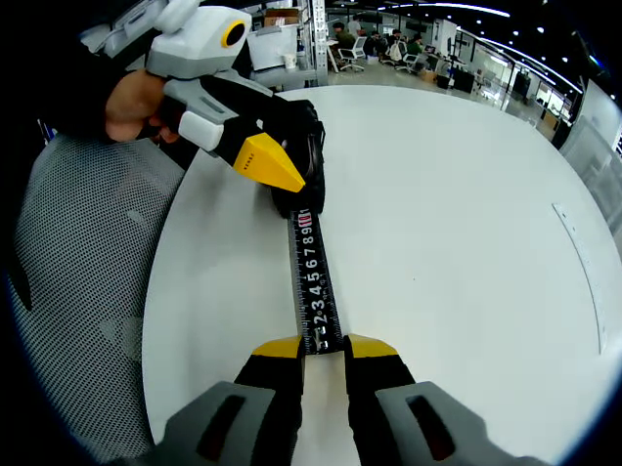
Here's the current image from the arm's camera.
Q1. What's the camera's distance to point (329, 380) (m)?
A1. 0.107 m

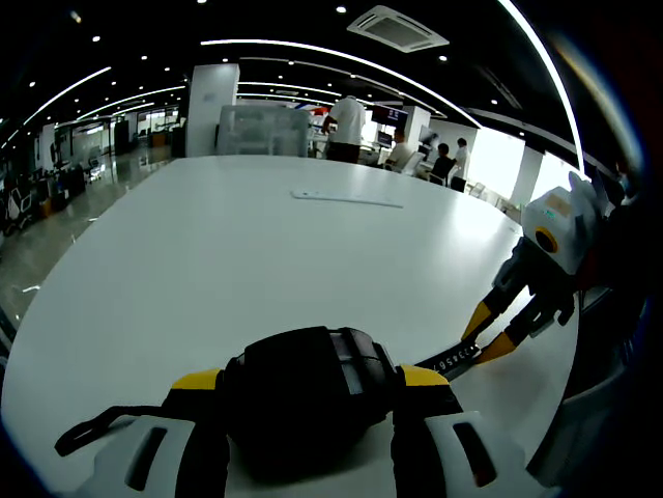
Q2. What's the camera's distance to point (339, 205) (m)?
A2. 0.478 m

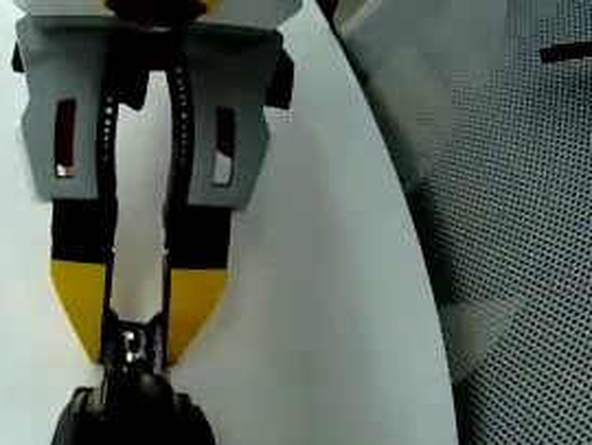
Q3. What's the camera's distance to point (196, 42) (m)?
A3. 0.139 m

